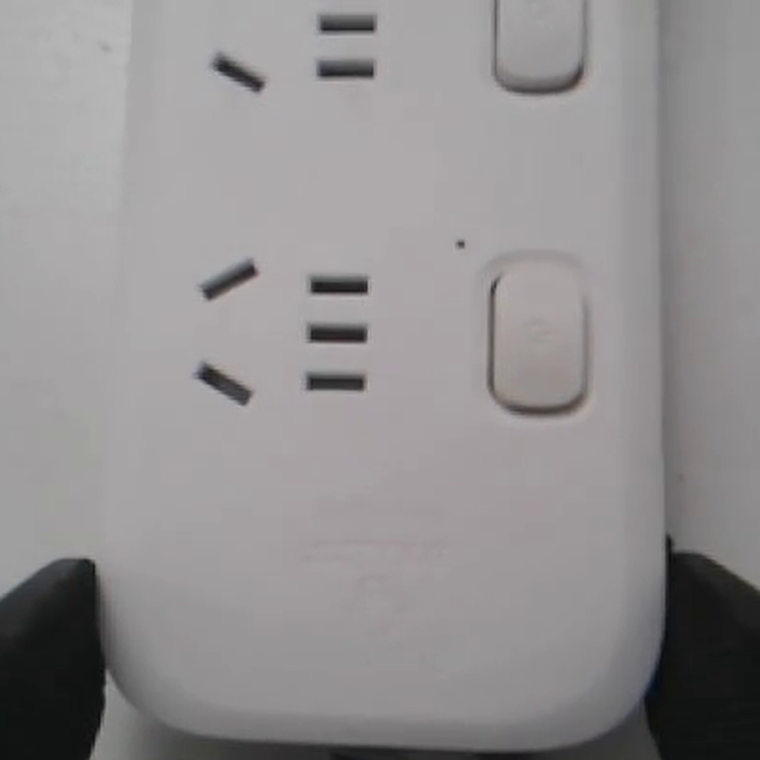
(1) Tell me the distance from the camera to the power strip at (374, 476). A rough figure will do. Use a full sentence.
Solution: Measured from the camera, the power strip is 11 centimeters away.
